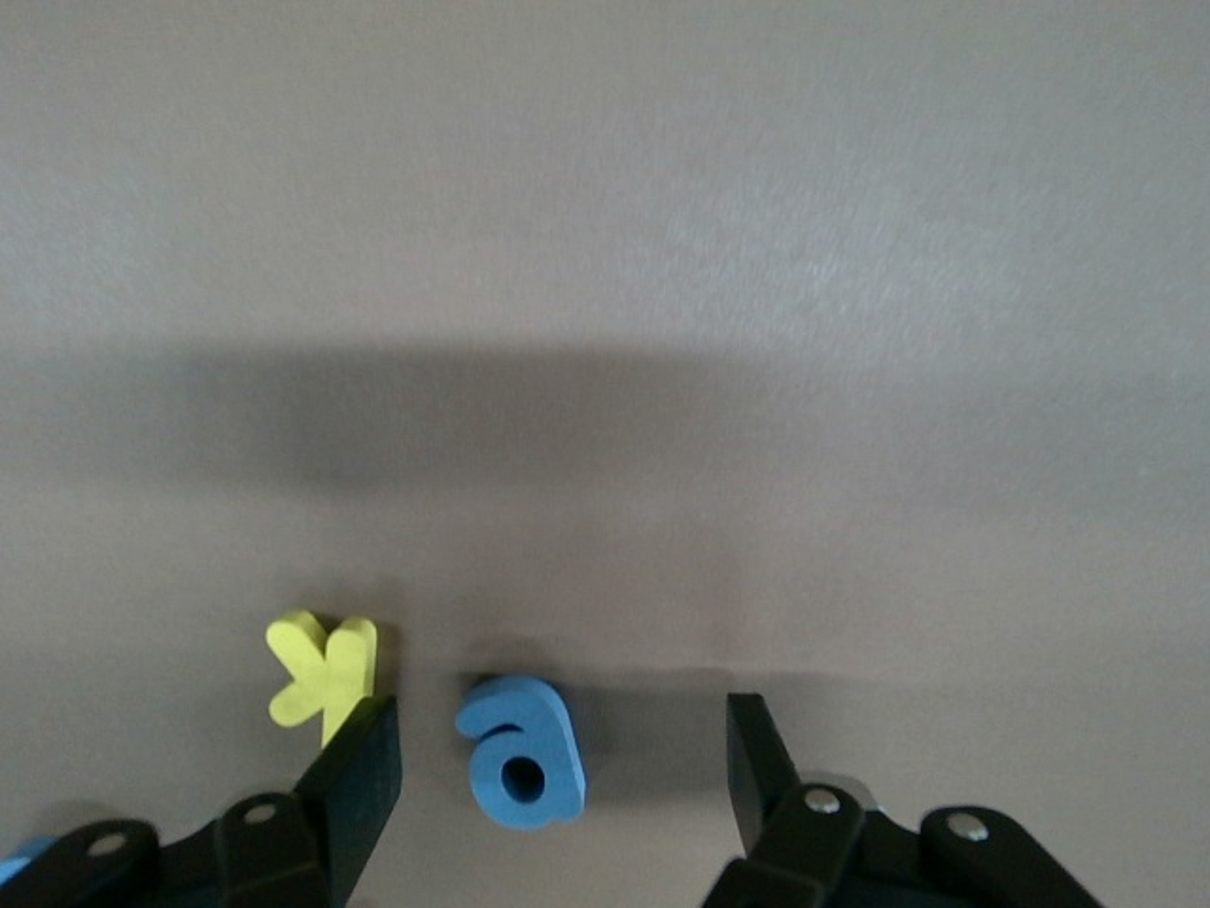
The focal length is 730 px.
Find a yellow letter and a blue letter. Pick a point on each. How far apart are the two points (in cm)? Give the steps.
Yellow letter: pixel (328, 674), depth ~ 15.7 cm
Blue letter: pixel (520, 748), depth ~ 16.0 cm
Gap across the image ~ 4.5 cm
Depth gap = 16.0 - 15.7 = 0.3 cm
Distance = sqrt(gap across the image**2 + depth gap**2) = sqrt(4.5**2 + 0.3**2) = 4.5 cm
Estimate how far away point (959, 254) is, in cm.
14.6
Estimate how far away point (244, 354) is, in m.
0.15
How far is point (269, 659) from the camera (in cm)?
16.4
